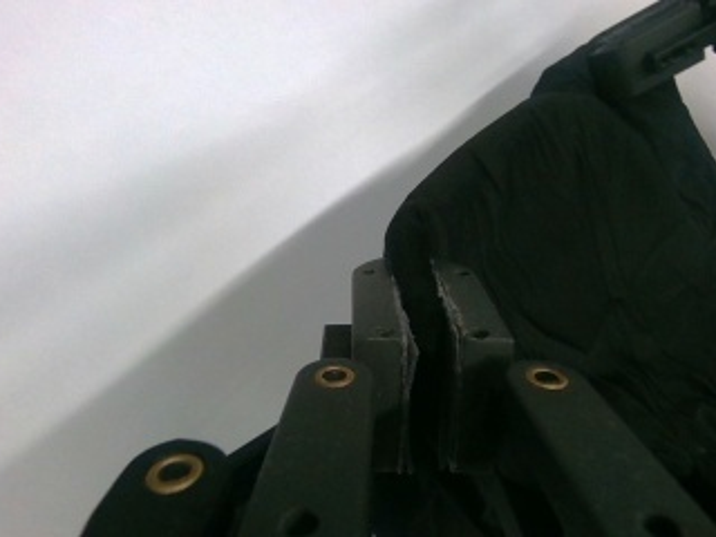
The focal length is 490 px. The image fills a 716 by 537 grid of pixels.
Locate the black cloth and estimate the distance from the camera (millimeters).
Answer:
[609, 245], 191 millimeters

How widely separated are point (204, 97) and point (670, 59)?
184 mm

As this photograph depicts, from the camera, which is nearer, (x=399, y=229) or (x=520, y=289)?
(x=399, y=229)

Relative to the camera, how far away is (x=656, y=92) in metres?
0.201

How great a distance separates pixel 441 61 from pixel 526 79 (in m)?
0.051

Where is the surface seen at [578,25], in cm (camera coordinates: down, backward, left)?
(-15.3, -30.1, -13.9)

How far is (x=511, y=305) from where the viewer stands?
165 mm

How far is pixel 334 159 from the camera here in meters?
0.195

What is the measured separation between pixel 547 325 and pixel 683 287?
78 mm

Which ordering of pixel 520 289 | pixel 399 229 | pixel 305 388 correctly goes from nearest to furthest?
pixel 305 388, pixel 399 229, pixel 520 289

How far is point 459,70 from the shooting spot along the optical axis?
0.246 meters

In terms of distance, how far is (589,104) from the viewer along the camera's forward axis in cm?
20.0

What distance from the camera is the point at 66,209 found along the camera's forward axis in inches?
6.27

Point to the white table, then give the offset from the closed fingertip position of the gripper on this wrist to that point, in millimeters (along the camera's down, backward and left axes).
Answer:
[117,168], offset (-42, -57, 96)

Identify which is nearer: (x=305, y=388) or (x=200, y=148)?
(x=305, y=388)

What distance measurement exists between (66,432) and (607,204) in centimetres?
20.4

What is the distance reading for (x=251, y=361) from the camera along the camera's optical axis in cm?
15.1

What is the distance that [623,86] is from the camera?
19.5 centimetres

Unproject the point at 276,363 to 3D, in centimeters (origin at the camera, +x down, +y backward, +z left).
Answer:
(3.0, -15.3, 2.6)
